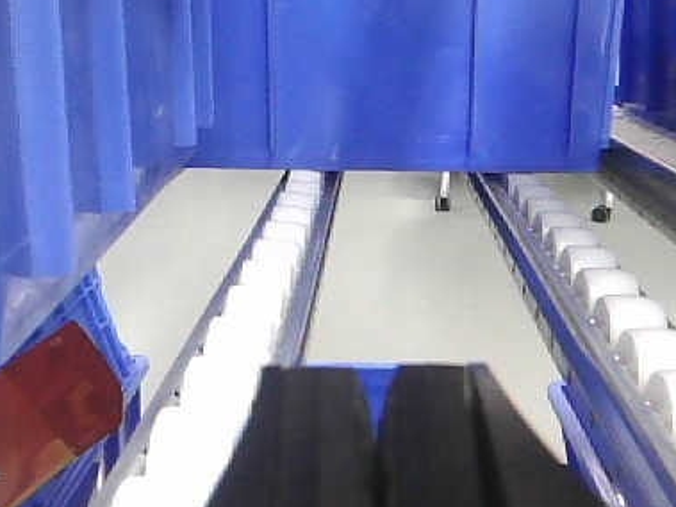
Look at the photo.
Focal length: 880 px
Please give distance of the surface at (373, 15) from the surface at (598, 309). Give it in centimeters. 29.7 centimeters
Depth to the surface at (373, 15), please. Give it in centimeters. 57.3 centimeters
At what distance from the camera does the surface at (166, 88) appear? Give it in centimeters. 41.7 centimeters
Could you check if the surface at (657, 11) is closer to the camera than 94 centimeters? Yes
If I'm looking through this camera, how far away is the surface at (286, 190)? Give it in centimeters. 60.9 centimeters
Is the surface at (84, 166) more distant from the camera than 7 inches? Yes
